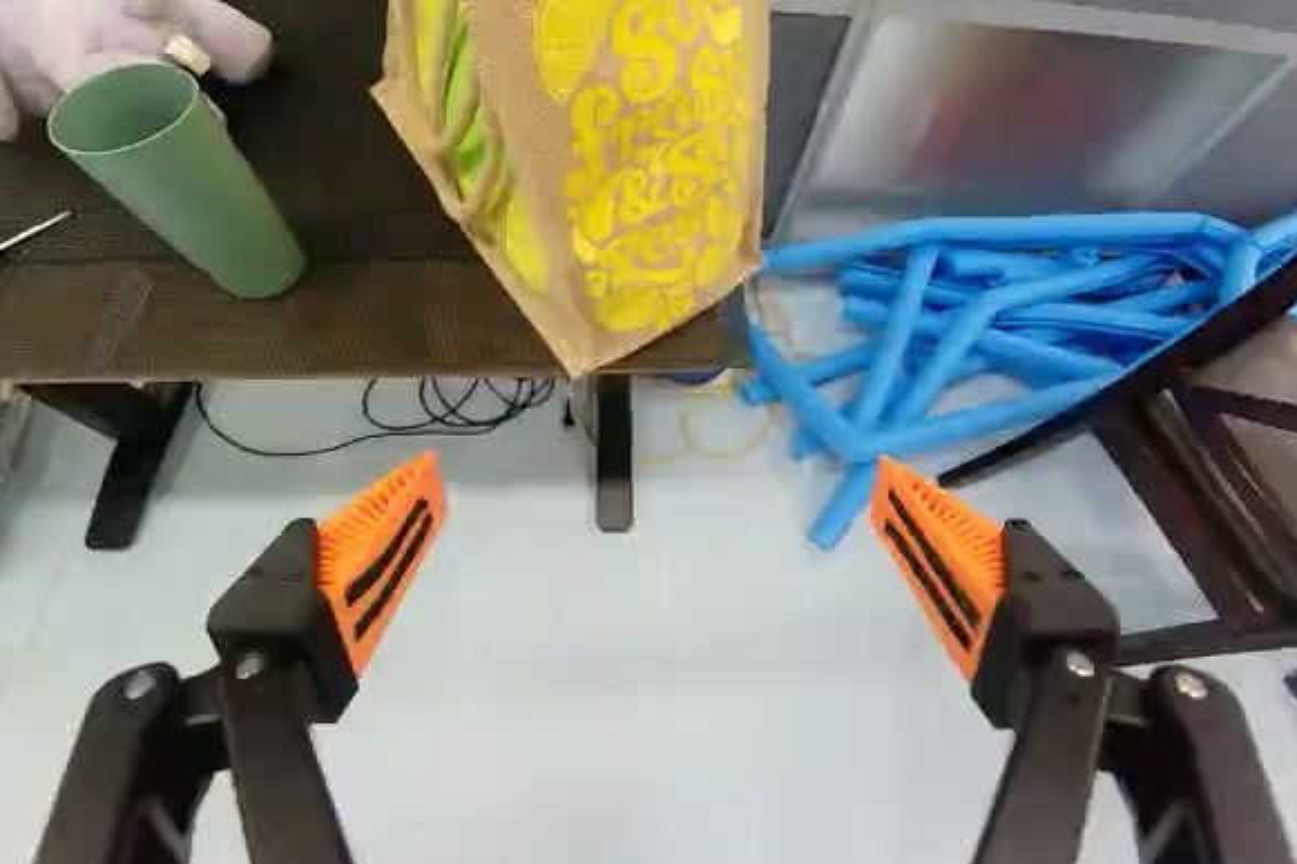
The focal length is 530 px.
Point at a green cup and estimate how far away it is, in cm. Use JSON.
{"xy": [193, 195], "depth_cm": 35.7}
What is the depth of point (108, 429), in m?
0.925
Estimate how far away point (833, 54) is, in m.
0.884
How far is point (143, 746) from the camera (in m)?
0.090
